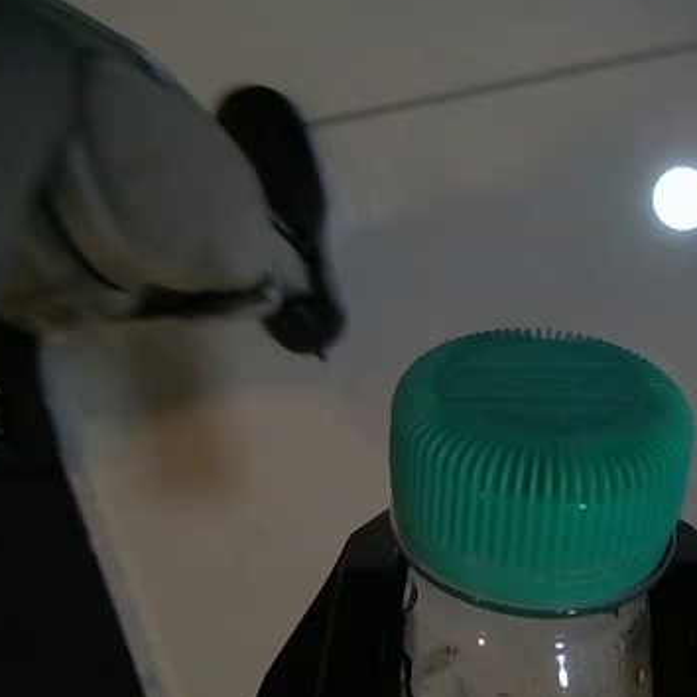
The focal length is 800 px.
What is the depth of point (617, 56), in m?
0.590
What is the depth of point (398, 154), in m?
0.603
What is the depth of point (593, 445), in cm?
6.5
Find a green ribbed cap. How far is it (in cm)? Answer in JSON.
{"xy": [538, 451], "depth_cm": 6.5}
